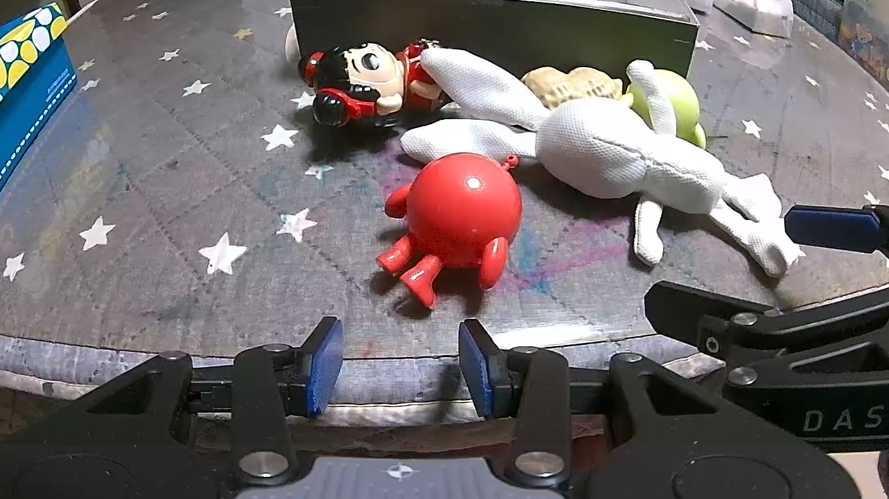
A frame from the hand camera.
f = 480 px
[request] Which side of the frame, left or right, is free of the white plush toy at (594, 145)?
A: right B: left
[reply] B
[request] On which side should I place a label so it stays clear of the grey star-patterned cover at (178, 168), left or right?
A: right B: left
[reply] A
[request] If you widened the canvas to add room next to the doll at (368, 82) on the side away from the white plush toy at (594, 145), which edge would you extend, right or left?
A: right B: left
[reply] B
